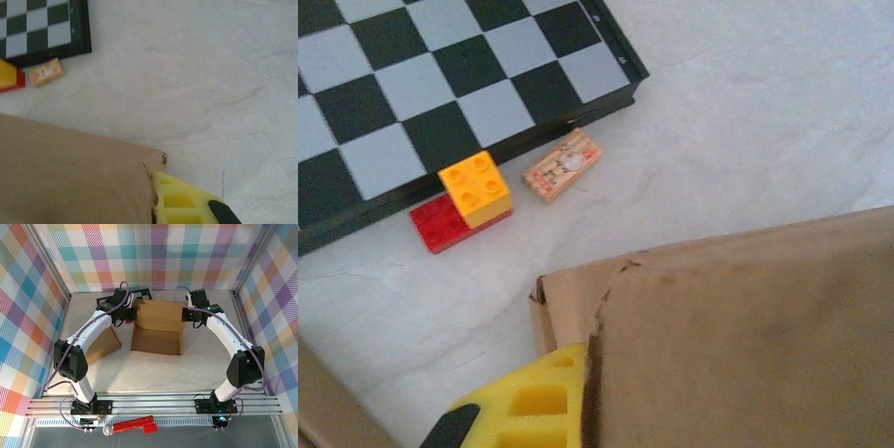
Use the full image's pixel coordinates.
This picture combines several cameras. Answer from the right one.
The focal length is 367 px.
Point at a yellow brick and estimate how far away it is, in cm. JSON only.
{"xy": [478, 186], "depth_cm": 22.2}
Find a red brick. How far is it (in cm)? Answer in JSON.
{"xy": [437, 224], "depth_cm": 24.9}
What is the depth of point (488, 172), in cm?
22.5
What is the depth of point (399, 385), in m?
0.244
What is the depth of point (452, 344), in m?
0.255
